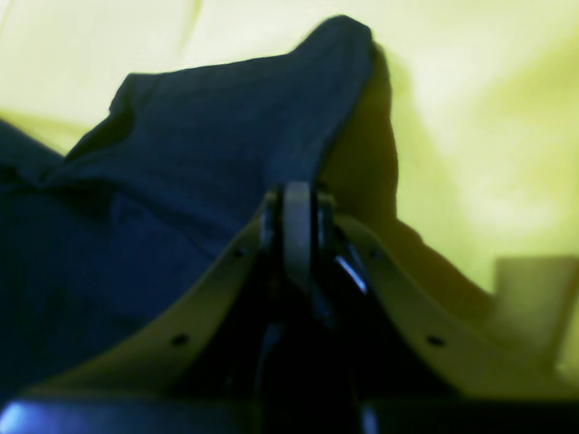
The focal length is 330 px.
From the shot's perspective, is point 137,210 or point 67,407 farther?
point 137,210

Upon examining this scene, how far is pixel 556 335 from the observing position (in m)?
0.130

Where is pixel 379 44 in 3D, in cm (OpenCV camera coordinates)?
(4.8, -9.3, 17.5)

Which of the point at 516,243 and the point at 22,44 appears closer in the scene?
the point at 516,243

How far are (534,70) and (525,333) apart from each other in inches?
4.70

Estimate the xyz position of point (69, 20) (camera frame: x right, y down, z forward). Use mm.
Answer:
(-181, -162, 278)

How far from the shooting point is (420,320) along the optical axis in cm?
6.1

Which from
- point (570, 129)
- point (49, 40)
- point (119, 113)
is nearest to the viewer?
point (570, 129)

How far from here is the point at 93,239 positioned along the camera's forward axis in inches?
7.62

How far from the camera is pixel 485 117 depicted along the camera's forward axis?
153mm

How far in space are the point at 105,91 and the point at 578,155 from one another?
29.0cm

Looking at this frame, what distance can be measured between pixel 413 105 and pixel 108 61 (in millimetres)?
224

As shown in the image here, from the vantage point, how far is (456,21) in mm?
164

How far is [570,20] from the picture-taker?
146 millimetres

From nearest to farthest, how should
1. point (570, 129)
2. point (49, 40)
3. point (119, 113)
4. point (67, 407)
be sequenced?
point (67, 407) < point (570, 129) < point (119, 113) < point (49, 40)

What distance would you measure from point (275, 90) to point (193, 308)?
0.434ft

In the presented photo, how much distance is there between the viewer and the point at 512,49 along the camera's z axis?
0.503 feet

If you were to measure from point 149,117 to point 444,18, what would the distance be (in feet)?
0.555

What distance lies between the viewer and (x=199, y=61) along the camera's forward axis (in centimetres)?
22.1

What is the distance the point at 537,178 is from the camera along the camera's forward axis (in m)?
0.142

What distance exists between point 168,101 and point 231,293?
157 millimetres

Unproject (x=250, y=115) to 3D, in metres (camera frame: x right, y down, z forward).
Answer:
(-0.020, -0.052, 0.171)

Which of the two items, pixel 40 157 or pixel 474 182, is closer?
pixel 474 182
